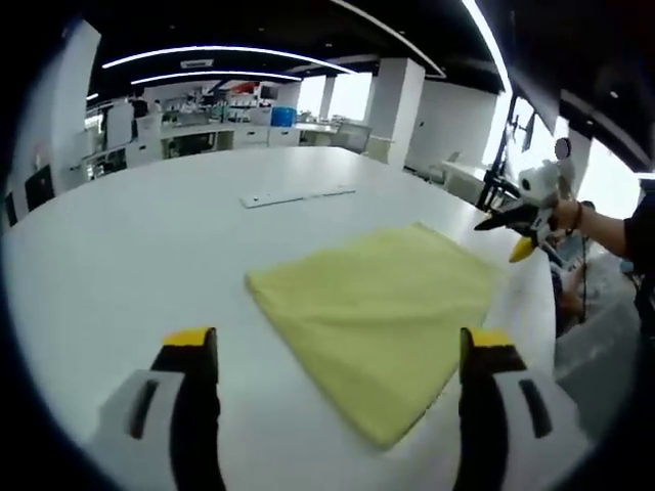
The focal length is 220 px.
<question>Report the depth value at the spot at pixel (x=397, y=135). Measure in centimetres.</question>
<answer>405 cm</answer>
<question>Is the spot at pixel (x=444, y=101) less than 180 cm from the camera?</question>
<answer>No</answer>
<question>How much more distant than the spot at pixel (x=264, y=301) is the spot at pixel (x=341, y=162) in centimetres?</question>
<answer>64 cm</answer>
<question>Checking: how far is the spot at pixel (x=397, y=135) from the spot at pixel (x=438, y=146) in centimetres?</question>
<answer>118 cm</answer>
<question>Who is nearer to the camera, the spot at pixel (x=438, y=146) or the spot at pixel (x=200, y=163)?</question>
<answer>The spot at pixel (x=200, y=163)</answer>
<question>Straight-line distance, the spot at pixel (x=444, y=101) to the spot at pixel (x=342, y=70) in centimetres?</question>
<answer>303 cm</answer>
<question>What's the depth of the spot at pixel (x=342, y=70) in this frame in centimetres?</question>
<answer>479 cm</answer>
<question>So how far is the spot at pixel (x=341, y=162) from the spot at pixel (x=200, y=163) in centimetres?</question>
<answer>56 cm</answer>
